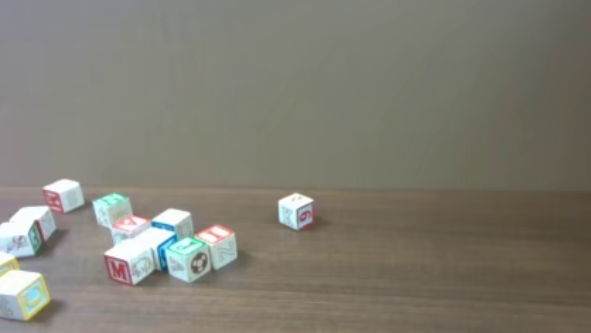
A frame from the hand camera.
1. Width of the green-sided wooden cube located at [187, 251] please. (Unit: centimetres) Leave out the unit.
4.3
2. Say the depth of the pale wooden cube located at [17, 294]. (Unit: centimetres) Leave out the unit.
37.4
